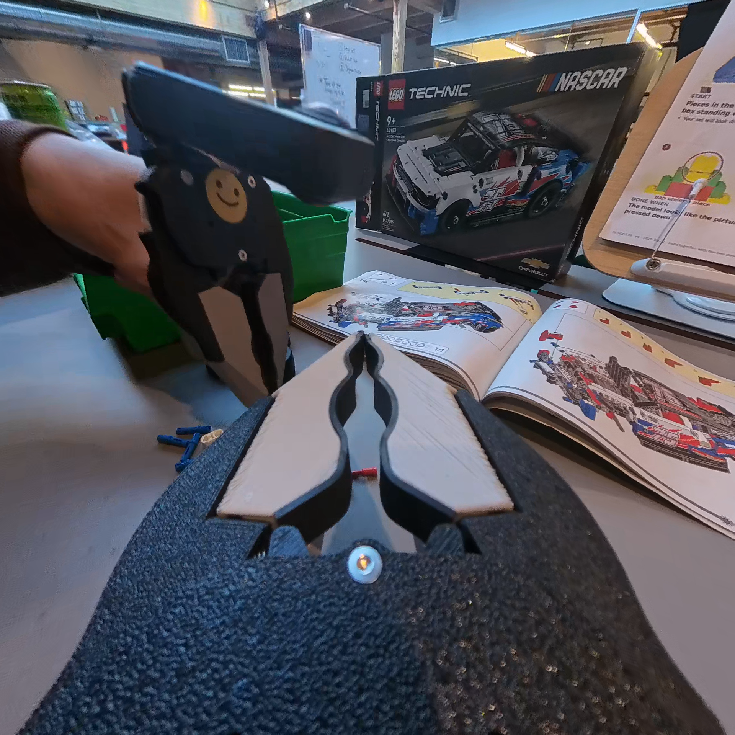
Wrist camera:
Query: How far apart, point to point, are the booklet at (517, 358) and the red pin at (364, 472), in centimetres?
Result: 16.6 cm
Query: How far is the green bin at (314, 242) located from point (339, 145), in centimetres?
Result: 28.0 cm
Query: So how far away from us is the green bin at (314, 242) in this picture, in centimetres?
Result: 37.8 cm
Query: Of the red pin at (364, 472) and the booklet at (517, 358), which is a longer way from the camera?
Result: the booklet
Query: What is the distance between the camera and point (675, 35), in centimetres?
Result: 435.2 cm
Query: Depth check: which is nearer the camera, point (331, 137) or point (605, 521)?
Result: point (331, 137)
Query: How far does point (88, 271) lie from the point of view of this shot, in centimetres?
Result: 20.4 cm
